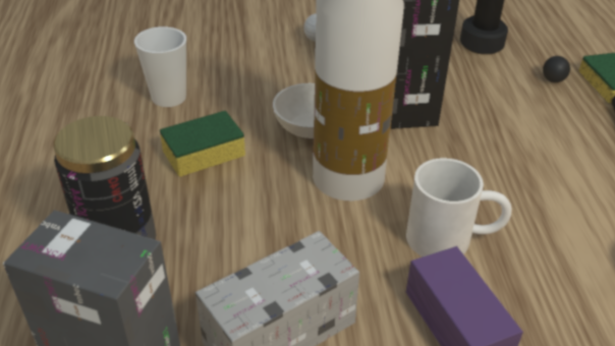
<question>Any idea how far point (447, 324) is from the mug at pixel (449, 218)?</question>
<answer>approx. 0.116 metres</answer>
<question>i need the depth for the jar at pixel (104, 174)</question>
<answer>approx. 0.662 metres</answer>
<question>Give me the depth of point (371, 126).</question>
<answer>approx. 0.755 metres</answer>
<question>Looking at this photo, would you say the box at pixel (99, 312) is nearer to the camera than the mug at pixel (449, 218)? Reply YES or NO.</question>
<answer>YES</answer>
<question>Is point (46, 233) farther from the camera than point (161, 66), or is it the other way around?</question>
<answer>point (161, 66)</answer>
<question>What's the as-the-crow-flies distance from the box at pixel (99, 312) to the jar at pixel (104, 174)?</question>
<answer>approx. 0.177 metres</answer>
